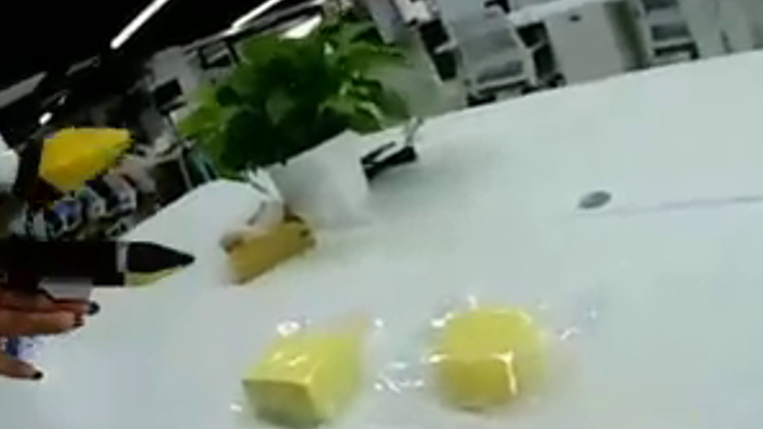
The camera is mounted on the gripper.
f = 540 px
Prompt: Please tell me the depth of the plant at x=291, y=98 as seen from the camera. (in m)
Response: Approximately 0.770 m.

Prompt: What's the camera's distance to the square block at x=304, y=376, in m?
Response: The square block at x=304, y=376 sits about 0.420 m away.

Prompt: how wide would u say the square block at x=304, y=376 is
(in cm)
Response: Approximately 10.1 cm.

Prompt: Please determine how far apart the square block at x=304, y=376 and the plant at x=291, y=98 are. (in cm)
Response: Best guess: 47.7 cm.

